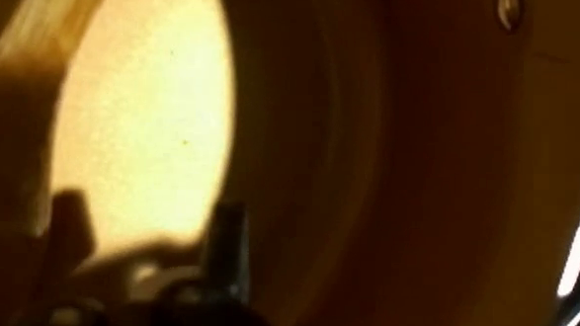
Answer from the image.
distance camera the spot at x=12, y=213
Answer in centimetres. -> approximately 18 centimetres
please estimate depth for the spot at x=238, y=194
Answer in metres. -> approximately 0.20 metres
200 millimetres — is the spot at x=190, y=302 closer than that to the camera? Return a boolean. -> true
